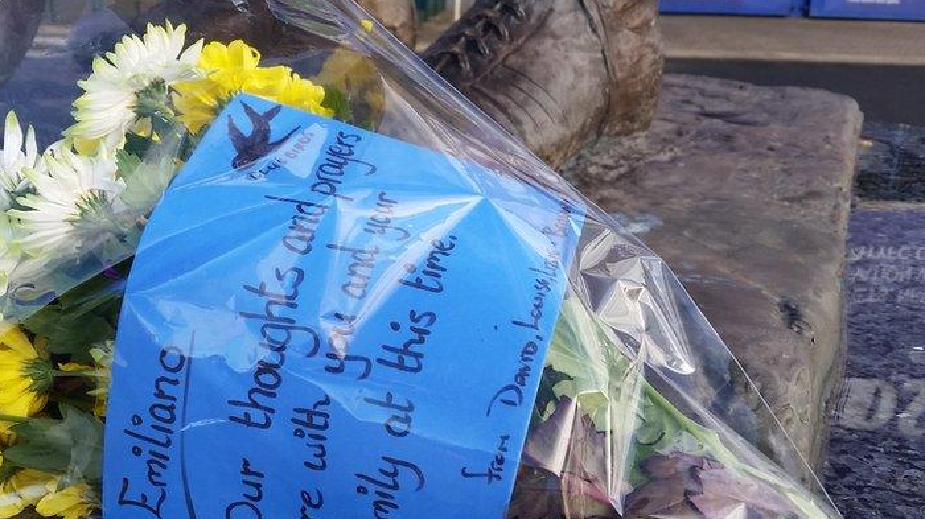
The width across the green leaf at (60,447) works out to 4.2 cm.
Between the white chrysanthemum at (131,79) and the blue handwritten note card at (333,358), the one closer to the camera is the blue handwritten note card.
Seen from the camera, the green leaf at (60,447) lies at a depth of 80.7 cm.
